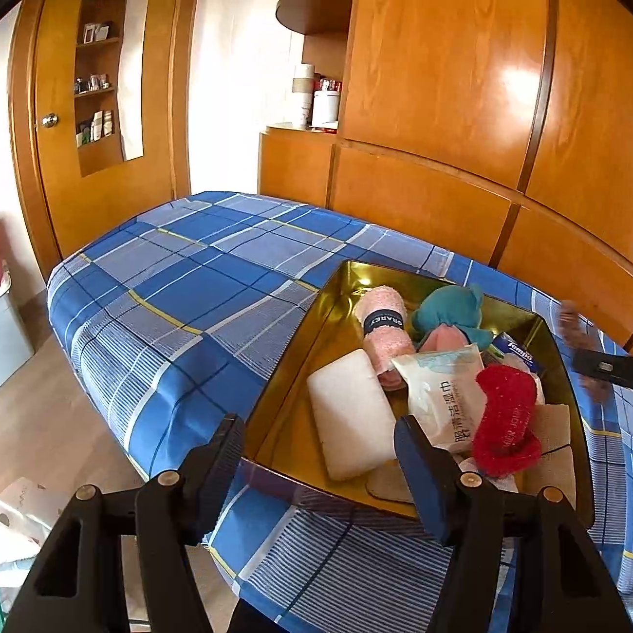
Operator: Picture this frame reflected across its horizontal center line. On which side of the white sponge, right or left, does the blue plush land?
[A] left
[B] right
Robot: [B]
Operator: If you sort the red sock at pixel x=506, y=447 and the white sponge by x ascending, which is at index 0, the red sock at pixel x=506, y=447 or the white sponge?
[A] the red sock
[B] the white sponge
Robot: [B]
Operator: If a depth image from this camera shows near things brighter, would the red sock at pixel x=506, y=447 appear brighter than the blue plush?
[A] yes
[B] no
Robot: [A]
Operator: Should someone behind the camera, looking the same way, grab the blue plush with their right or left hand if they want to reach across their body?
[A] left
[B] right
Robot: [A]
